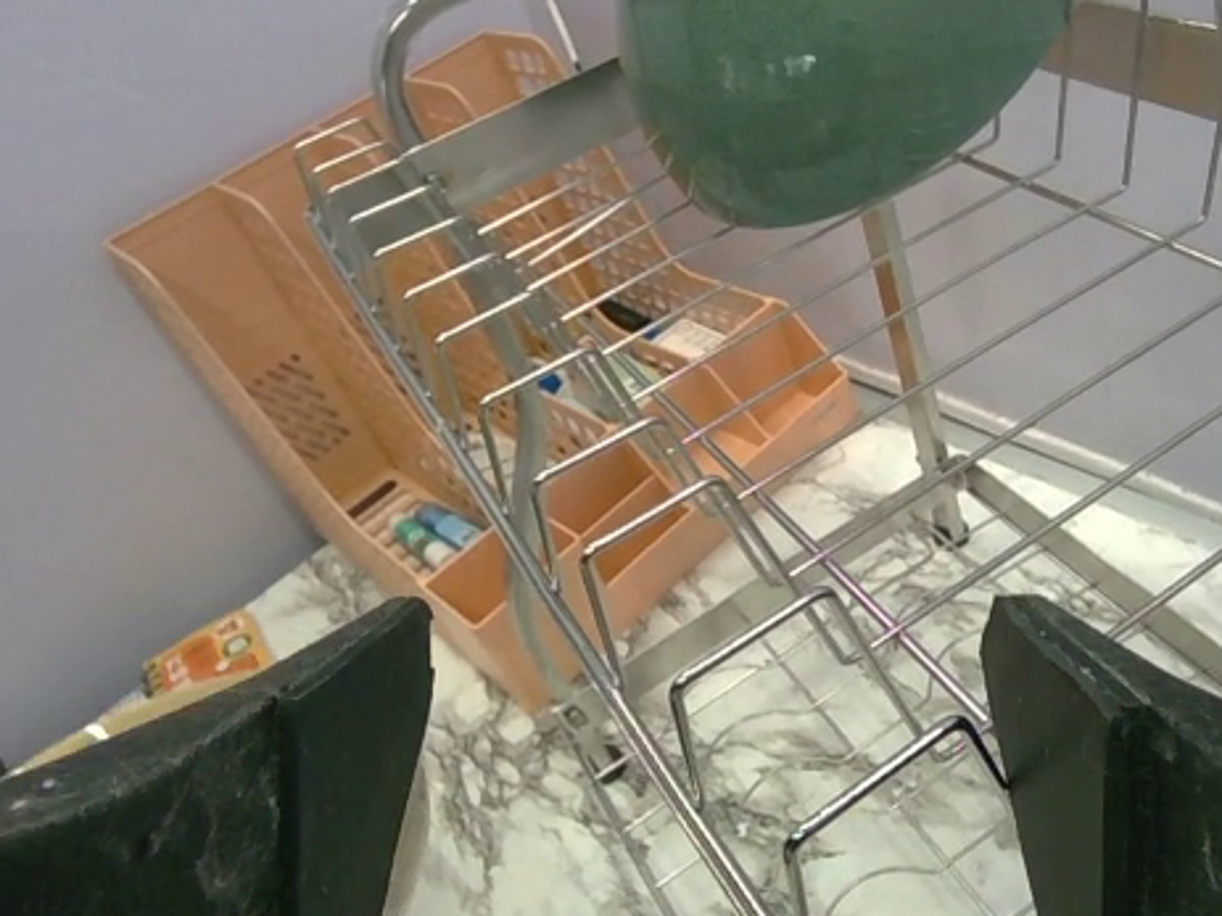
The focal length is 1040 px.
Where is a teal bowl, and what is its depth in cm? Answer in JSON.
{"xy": [845, 19], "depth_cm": 27.8}
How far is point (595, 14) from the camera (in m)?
0.804
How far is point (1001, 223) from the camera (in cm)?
64.3
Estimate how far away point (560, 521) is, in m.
0.699
